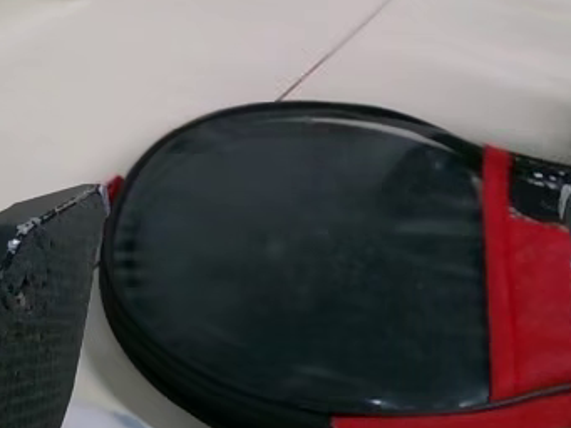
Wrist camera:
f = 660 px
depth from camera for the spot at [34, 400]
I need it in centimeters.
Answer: 7.4 cm.
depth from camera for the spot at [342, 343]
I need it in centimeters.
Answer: 23.6 cm.
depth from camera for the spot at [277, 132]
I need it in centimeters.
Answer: 32.2 cm.
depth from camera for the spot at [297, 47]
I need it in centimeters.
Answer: 40.6 cm.
